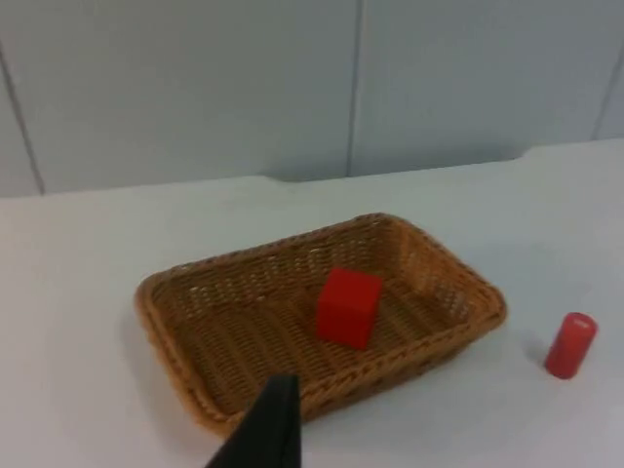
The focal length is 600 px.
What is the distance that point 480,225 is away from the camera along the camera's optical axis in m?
0.76

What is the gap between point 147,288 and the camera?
0.53m

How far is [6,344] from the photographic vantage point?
546mm

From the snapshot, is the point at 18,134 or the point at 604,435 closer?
the point at 604,435

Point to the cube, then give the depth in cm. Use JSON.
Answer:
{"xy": [349, 308], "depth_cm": 52.1}

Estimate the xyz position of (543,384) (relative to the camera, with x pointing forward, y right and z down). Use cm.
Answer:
(55.4, 20.9, 12.9)

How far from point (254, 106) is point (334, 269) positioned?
300mm

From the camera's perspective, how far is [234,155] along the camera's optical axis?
0.79 meters

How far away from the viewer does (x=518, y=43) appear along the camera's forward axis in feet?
2.69

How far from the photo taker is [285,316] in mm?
584

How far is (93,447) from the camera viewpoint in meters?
0.47

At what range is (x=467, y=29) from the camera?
0.79m

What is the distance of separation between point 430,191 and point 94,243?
1.429ft

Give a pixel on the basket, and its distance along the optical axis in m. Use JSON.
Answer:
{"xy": [262, 255], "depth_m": 0.585}

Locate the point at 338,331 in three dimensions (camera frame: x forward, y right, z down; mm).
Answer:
(543, 21, 79)

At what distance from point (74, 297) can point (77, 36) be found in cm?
28.5

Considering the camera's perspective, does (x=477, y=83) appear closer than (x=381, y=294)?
No

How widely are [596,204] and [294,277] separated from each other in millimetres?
462

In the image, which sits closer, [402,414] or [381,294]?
[402,414]
